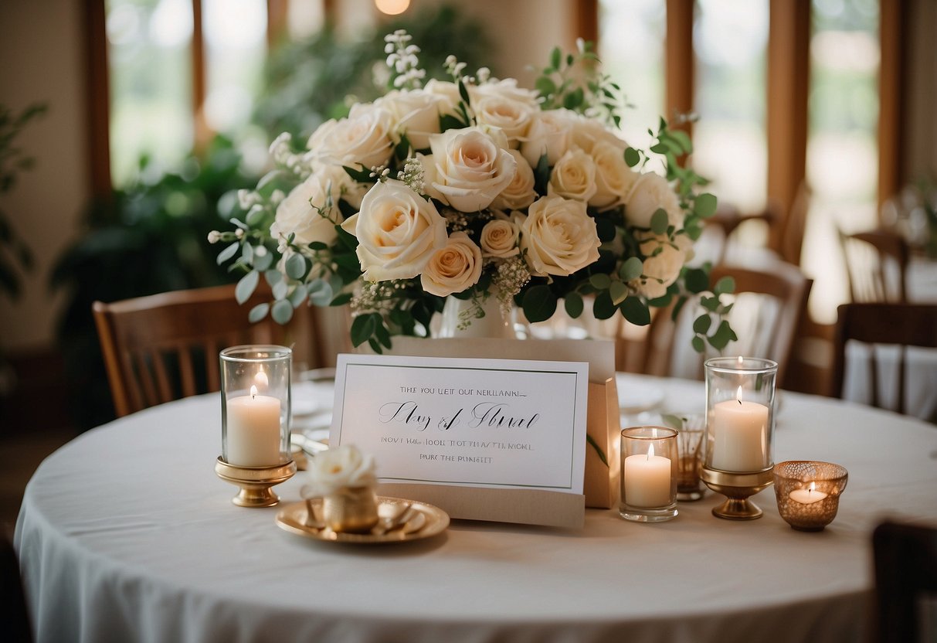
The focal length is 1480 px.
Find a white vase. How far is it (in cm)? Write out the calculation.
Pixel: (480, 325)
Edges: (439, 318), (526, 324)
Size in pixels = √((526 − 439)² + (324 − 318)²) = 87 px
Physical size ≈ 9.6 cm
Depth = focal length × physical size ÷ size in pixels = 1480 × 9.6 ÷ 87 = 163.3 cm
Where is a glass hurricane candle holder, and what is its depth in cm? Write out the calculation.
Pixel: (738, 432)
Edges: (737, 518), (742, 357)
Size in pixels = √((742 − 737)² + (518 − 357)²) = 161 px
Physical size ≈ 16.0 cm
Depth = focal length × physical size ÷ size in pixels = 1480 × 16.0 ÷ 161 = 147.1 cm
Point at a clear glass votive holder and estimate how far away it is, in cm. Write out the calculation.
Pixel: (256, 406)
Edges: (255, 467), (256, 345)
Size in pixels = √((256 − 255)² + (467 − 345)²) = 122 px
Physical size ≈ 12.4 cm
Depth = focal length × physical size ÷ size in pixels = 1480 × 12.4 ÷ 122 = 150.4 cm
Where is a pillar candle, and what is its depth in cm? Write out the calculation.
Pixel: (253, 430)
Edges: (253, 386), (253, 466)
Size in pixels = 466 − 386 = 80 px
Physical size ≈ 8.0 cm
Depth = focal length × physical size ÷ size in pixels = 1480 × 8.0 ÷ 80 = 148.0 cm
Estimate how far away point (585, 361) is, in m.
1.505
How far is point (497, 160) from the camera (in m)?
1.497
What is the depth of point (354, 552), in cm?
137.7
